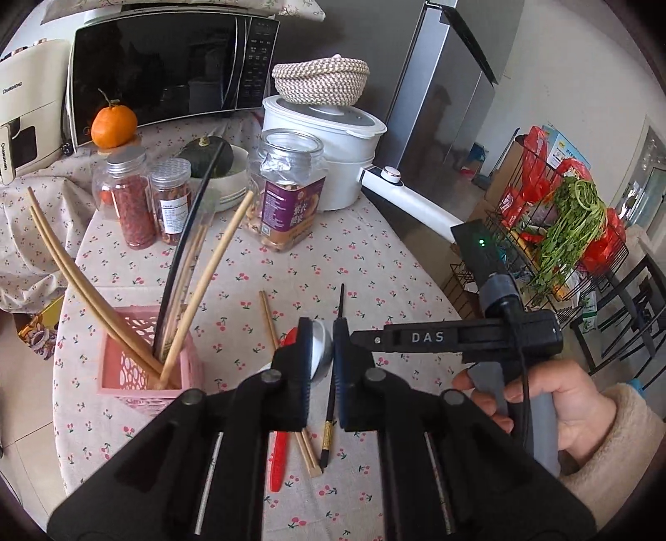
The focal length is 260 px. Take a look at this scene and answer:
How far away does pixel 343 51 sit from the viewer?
50.5cm

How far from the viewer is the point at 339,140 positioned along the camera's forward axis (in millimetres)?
364

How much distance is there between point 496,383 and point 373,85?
2.080 ft

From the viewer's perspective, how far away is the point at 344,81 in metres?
0.34

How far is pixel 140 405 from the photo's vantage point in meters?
0.15

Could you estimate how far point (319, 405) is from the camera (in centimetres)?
24.1

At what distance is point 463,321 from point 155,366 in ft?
0.76

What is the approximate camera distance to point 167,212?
11.75 inches

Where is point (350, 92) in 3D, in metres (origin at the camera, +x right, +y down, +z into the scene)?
(0.049, -0.287, 0.365)

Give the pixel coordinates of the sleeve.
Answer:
(615, 457)

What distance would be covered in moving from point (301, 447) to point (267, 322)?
15.5 centimetres

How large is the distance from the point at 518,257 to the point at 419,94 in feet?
1.35

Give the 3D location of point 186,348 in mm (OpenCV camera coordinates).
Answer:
(-97, 62, 157)

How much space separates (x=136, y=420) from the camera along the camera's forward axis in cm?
17.0

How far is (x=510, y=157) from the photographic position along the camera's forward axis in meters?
0.75

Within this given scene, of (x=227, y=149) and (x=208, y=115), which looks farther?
(x=208, y=115)

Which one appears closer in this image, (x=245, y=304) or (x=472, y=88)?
(x=245, y=304)

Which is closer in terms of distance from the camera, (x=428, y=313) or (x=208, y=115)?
(x=428, y=313)
